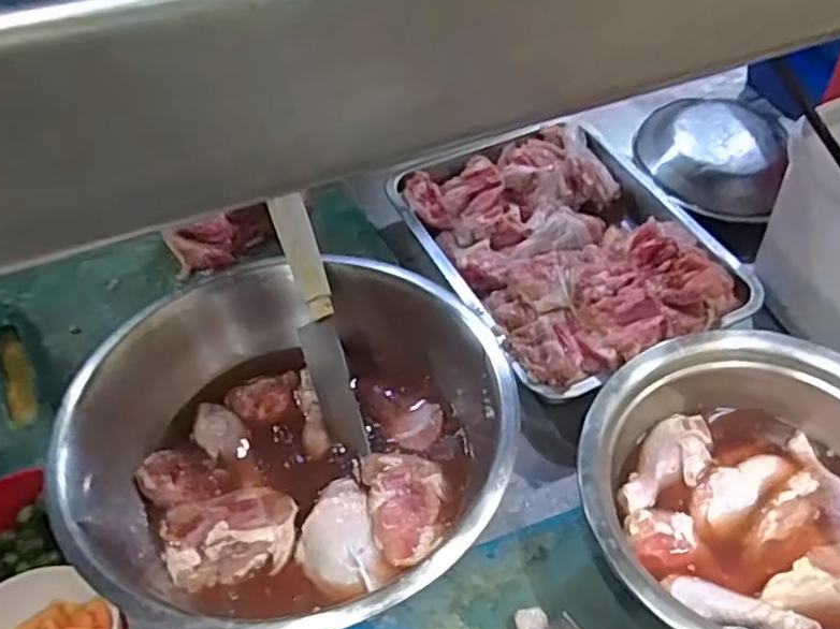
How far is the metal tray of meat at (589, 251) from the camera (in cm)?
71.0
